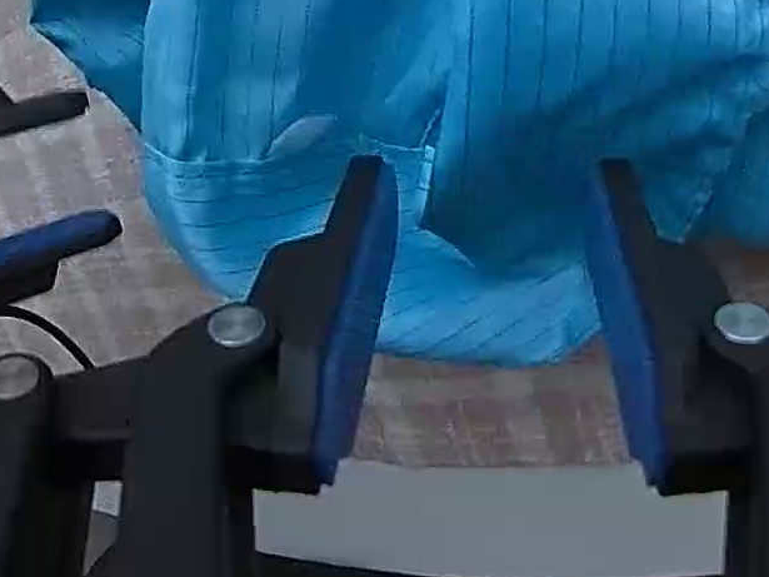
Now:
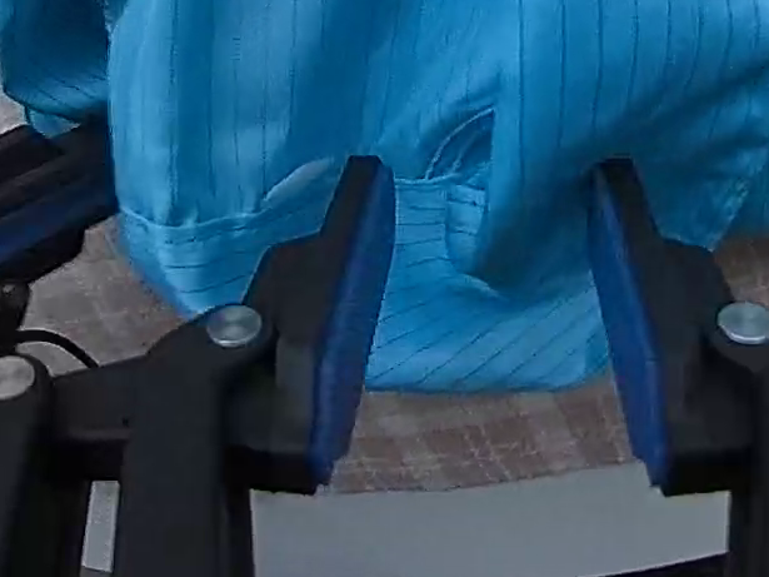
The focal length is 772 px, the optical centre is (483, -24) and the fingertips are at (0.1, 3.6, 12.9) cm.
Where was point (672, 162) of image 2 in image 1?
[633, 144]
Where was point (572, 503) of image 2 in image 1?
[547, 497]
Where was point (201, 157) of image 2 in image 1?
[215, 101]
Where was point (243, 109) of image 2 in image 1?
[257, 63]
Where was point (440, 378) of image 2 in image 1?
[414, 342]
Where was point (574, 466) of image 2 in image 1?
[546, 460]
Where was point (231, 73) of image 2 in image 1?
[250, 29]
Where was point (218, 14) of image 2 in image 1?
out of view
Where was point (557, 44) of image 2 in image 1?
[502, 20]
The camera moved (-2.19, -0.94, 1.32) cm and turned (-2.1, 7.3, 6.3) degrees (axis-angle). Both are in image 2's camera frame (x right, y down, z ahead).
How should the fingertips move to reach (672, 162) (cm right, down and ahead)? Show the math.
In image 1: (633, 144)
Lens distortion: small
With the camera's turn undone = (633, 144) rotated by (2.1, -7.3, -6.3) degrees = (548, 100)
Disparity in x = 548 − 672 = -124 px
Pixels from centre = 548 − 483 = 65 px
Depth = (focal length × move right − pixels from centre × move ahead) ÷ disparity = (772 × (-2.19) − 65 × 1.32) ÷ (-124) = (-1690.68 − 85.8) ÷ (-124) = -1776.48 ÷ (-124) = 14.3 cm
Right of the camera ≈ 3.7 cm
Down from the camera ≈ 3.6 cm
From the fingertips = (right, down, depth) − fingertips = (3.7, 3.6, 14.3) − (0.1, 3.6, 12.9) = (3.6, 0.0, 1.4) cm
Between the fingers? maybe
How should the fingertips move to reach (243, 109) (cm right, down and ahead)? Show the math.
In image 1: (257, 63)
Lens distortion: small
With the camera's turn undone = (257, 63) rotated by (2.1, -7.3, -6.3) degrees = (157, 69)
Disparity in x = 157 − 243 = -86 px
Pixels from centre = 157 − 483 = -326 px
Depth = (focal length × move right − pixels from centre × move ahead) ÷ disparity = (772 × (-2.19) − (-326) × 1.32) ÷ (-86) = (-1690.68 − (-430.32)) ÷ (-86) = -1260.36 ÷ (-86) = 14.7 cm
Right of the camera ≈ -4.8 cm
Down from the camera ≈ 2.6 cm
From the fingertips = (right, down, depth) − fingertips = (-4.8, 2.6, 14.7) − (0.1, 3.6, 12.9) = (-4.9, -1.0, 1.8) cm
Between the fingers? no
